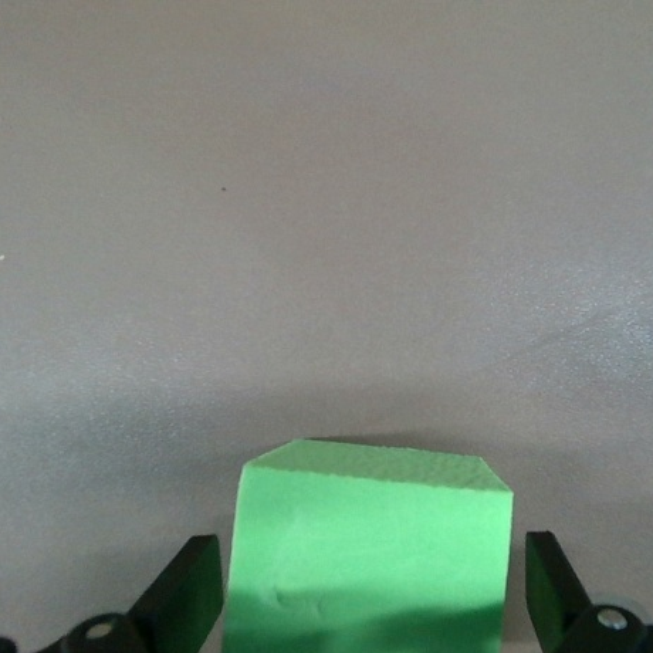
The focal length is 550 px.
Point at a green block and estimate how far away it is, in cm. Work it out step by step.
Location: (371, 550)
Opposite edges: (231, 557), (504, 580)
Span in pixels = sqrt((504 - 231)**2 + (580 - 557)**2) = 274 px
True span ~ 6.0 cm
Distance from the camera = focal length * true span / span in pixels = 550 * 6.0 / 274 = 12.0 cm
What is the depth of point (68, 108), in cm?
18.8
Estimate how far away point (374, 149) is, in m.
0.18
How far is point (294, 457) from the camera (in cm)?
14.1
